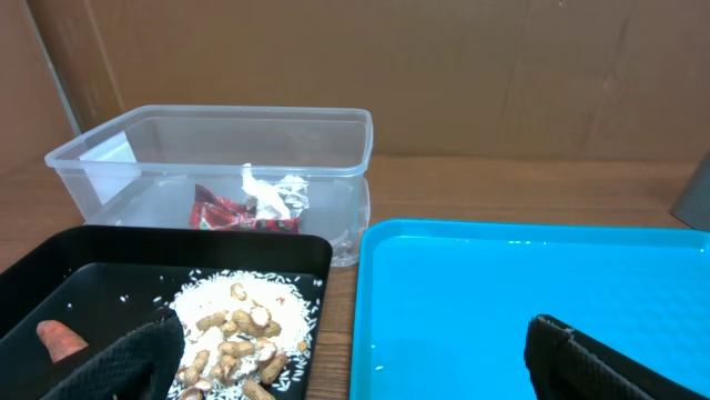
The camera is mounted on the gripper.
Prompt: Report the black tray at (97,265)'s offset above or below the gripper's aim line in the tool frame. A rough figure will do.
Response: Down by 14 cm

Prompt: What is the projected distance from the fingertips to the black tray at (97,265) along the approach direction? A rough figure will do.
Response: ~22 cm

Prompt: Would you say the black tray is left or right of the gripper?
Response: Left

